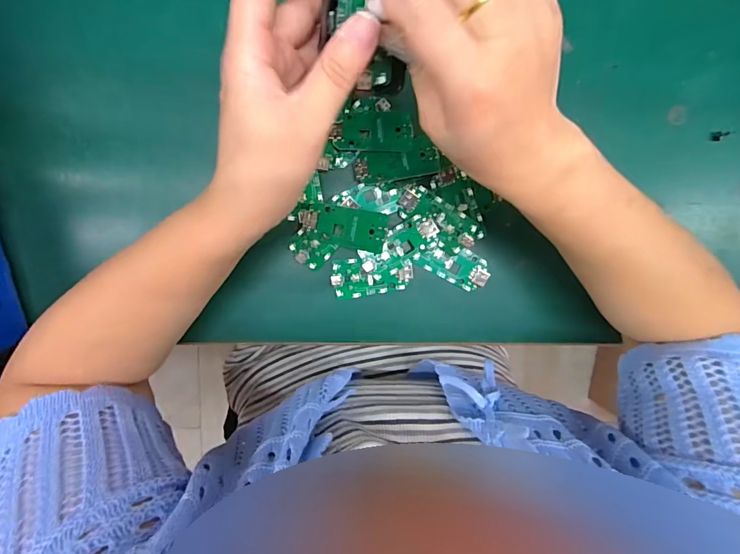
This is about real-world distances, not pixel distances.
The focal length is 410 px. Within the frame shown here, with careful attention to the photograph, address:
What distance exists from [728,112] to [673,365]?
228 mm

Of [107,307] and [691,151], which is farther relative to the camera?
[691,151]

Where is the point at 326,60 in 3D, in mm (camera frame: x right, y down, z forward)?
(-19, -95, 179)

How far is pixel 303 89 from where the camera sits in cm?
18.3

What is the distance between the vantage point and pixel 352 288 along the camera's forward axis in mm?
325

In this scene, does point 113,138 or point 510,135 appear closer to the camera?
point 510,135

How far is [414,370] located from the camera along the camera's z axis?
362 millimetres

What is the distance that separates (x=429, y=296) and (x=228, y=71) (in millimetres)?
226

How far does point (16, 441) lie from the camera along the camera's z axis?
21.6 cm

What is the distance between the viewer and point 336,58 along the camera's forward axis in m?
0.178

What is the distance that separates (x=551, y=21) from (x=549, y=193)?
80 mm

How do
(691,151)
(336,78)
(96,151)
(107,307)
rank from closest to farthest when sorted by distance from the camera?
(336,78) → (107,307) → (96,151) → (691,151)

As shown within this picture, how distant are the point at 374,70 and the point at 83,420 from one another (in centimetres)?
24.4

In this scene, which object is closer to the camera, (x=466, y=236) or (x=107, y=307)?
(x=107, y=307)

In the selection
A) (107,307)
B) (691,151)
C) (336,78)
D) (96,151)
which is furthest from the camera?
(691,151)

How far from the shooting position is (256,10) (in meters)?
0.178

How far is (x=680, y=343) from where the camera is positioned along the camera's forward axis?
262mm

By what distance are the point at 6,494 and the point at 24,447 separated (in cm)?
2.3

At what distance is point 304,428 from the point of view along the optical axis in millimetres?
243

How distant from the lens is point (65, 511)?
0.185m

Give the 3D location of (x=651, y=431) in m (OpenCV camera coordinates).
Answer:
(0.169, 0.093, 0.244)

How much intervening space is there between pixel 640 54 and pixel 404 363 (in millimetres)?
319

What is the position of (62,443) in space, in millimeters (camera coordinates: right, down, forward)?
(-159, 86, 210)
